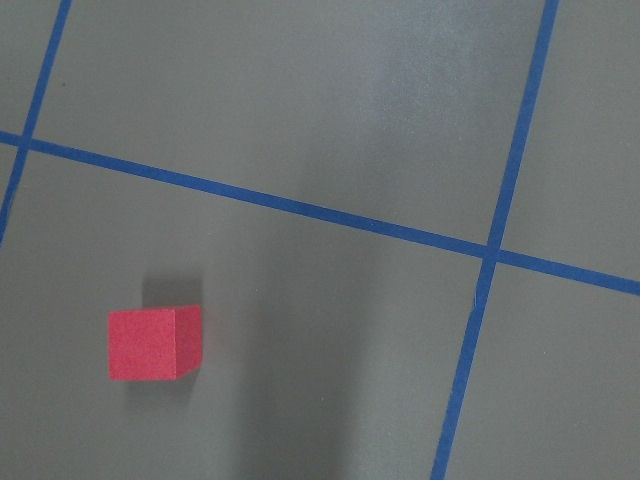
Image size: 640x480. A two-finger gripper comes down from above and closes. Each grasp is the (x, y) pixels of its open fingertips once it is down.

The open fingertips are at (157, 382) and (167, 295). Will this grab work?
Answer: Yes

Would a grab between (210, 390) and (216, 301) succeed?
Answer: No

